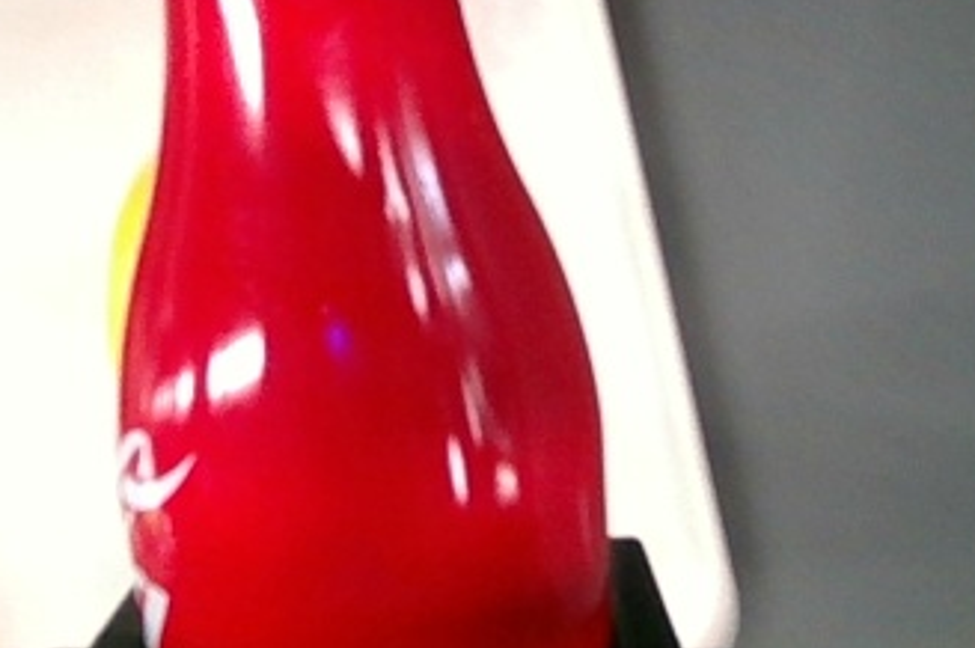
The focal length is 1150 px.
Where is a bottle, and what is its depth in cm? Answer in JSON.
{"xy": [367, 509], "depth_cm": 10.2}
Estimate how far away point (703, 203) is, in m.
0.284
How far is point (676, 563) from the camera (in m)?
0.301
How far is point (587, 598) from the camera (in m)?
0.113
